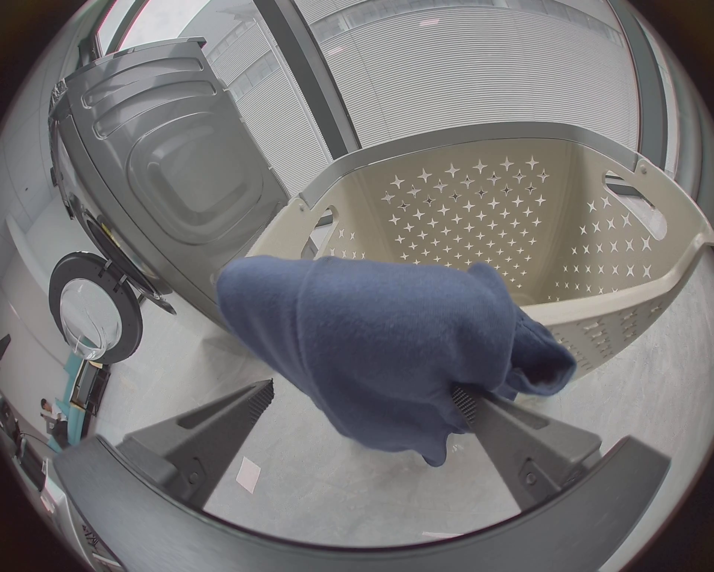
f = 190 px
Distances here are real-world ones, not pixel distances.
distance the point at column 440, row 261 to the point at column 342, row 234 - 0.207 m.
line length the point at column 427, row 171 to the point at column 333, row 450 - 0.508 m.
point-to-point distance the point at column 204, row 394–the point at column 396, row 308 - 0.797 m.
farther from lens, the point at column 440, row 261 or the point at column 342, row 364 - The point at column 440, row 261.
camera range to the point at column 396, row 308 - 0.057 m.
